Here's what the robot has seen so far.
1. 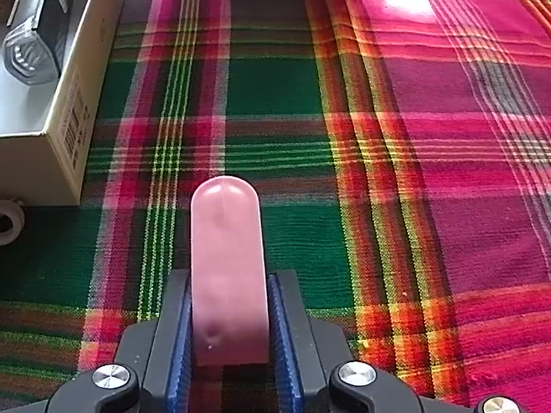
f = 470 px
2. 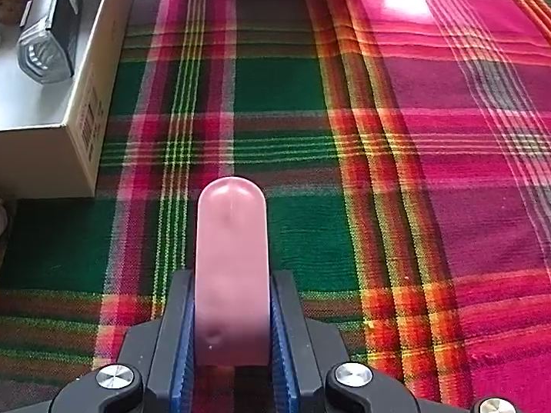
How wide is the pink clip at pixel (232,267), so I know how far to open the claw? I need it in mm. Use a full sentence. A gripper closing on the pink clip at pixel (232,267) needs an opening of about 17 mm.
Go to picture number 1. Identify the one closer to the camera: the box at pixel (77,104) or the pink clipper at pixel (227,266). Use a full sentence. Depth-wise, of the box at pixel (77,104) and the pink clipper at pixel (227,266), the nearer is the pink clipper.
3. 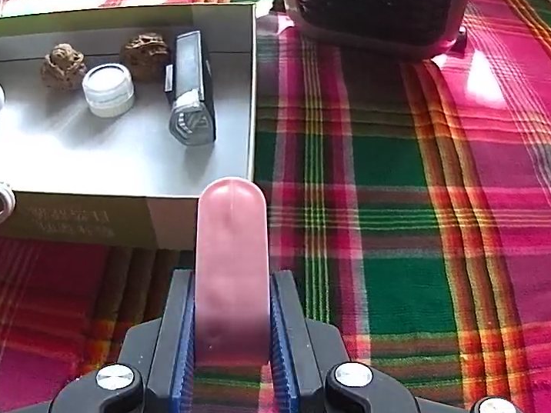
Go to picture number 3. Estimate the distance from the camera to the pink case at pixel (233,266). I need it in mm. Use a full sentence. The distance from the camera to the pink case at pixel (233,266) comes out to 110 mm.
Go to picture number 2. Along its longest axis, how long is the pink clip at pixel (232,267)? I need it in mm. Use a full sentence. A ruler laid along the pink clip at pixel (232,267) would read about 48 mm.
